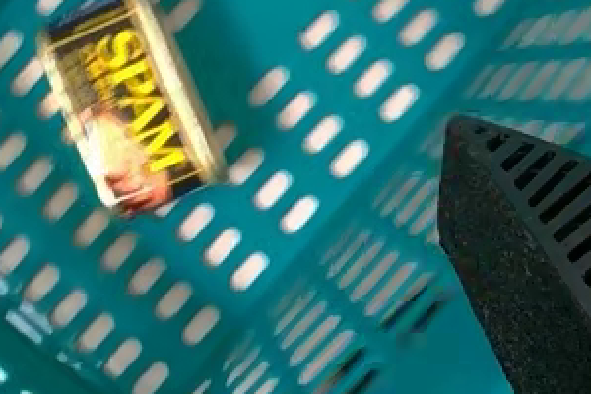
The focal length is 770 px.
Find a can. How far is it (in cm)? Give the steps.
Pixel: (134, 97)
Opposite edges: (85, 11), (173, 196)
Apparent size = sqrt((173 - 85)**2 + (196 - 11)**2) = 205 px
Physical size ~ 8.8 cm
Depth = focal length * physical size / apparent size = 770 * 8.8 / 205 = 33.1 cm
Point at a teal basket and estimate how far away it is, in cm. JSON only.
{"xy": [379, 262], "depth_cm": 30.3}
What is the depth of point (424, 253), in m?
0.277
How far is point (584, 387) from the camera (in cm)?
8.0
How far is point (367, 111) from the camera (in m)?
0.384
